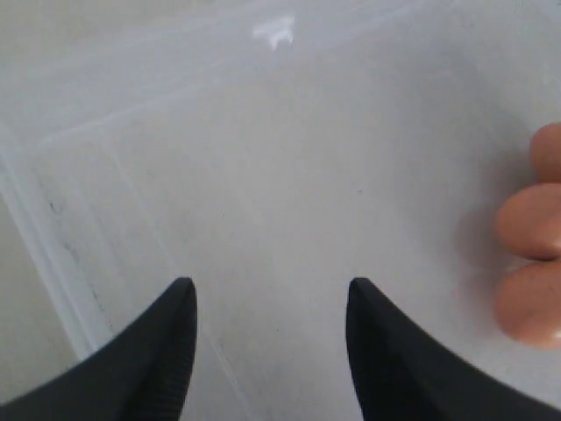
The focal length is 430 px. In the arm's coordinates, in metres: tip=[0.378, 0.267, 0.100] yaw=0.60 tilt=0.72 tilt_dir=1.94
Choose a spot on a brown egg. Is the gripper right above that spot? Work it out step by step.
Brown egg: pixel (529, 294)
Spot straight below the gripper: (231, 324)
Error right in the image ≈ 0.143 m
Error up in the image ≈ 0.016 m
Image right, in the arm's axes = (cos(yaw), sin(yaw)) = (cos(0.60), sin(0.60)) = (0.825, 0.565)
Image up, in the arm's axes = (-sin(yaw), cos(yaw)) = (-0.565, 0.825)
Move = error right · image right + error up · image up = 0.143 · (0.825, 0.565) + 0.016 · (-0.565, 0.825) = (0.109, 0.094) m
Target = tip + move = (0.378, 0.267) + (0.109, 0.094) = (0.487, 0.361) m
Distance to move = √(0.109² + 0.094²) = 0.144 m
Lined up (within 0.02 m)? 0.144 ≥ 0.02, so no
